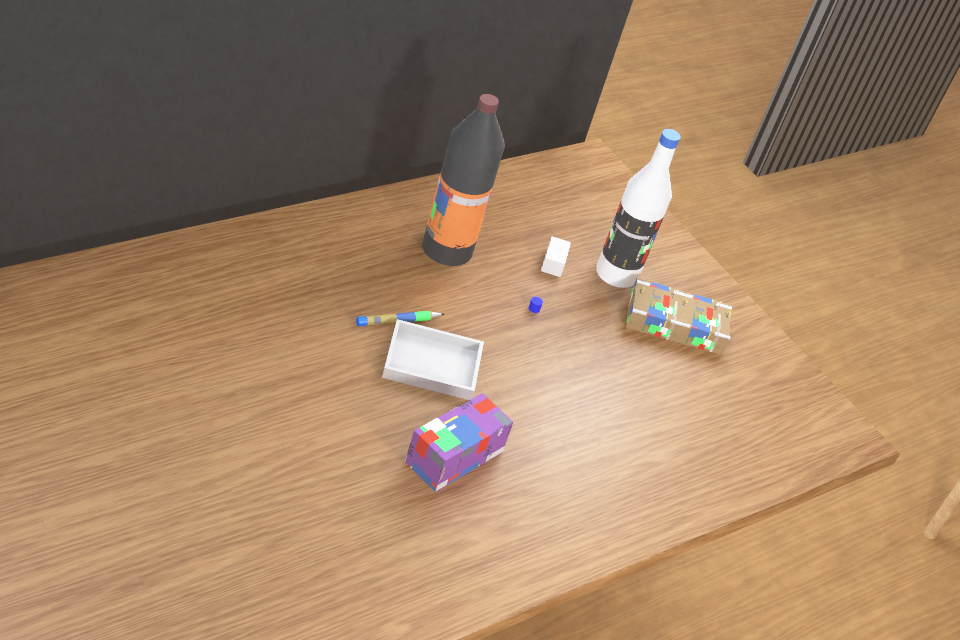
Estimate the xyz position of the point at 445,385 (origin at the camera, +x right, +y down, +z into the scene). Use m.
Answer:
(-0.052, 0.099, 2.216)

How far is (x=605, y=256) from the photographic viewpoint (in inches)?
97.93

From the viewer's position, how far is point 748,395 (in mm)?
2382

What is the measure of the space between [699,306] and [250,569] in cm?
92.5

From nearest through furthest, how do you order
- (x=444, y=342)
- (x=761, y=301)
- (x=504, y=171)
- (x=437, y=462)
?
(x=437, y=462)
(x=444, y=342)
(x=504, y=171)
(x=761, y=301)

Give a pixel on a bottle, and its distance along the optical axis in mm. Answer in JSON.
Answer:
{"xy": [465, 185], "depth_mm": 2329}

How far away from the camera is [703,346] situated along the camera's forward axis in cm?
243.1

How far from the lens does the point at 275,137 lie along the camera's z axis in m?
2.403

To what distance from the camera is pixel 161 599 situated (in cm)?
185.3

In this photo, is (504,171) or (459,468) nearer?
(459,468)

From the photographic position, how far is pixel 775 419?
92.71 inches

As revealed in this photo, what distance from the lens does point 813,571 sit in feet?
9.688

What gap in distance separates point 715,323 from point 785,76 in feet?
4.971

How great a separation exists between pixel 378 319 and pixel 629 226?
1.486 feet

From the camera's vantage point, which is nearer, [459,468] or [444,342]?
[459,468]

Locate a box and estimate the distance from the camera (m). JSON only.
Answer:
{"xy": [458, 441], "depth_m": 2.068}

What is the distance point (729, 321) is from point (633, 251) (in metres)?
0.198

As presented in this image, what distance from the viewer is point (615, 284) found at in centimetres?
250.1

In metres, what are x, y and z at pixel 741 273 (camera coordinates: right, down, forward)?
(0.645, -0.115, 3.606)
